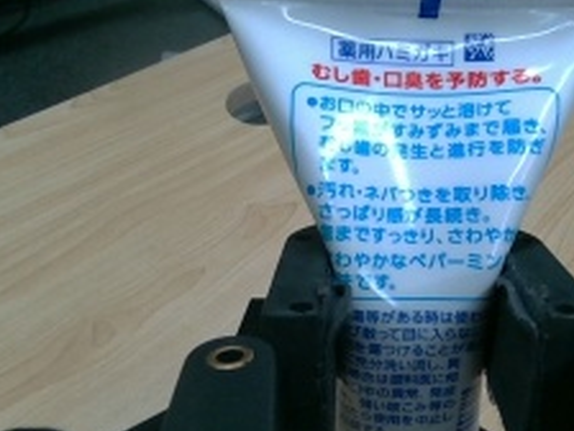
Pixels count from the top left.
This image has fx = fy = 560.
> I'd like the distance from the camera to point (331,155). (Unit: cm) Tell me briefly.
The camera sees point (331,155) at a depth of 8.5 centimetres.
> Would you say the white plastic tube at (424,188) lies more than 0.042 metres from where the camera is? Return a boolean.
True
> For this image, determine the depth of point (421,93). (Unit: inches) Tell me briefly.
The camera is separated from point (421,93) by 3.2 inches.
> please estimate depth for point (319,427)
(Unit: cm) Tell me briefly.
Along the camera's viewing axis, point (319,427) is 7.7 centimetres out.
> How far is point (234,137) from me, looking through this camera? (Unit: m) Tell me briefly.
The distance between the lens and point (234,137) is 0.370 metres.
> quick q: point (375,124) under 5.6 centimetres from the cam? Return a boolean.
False
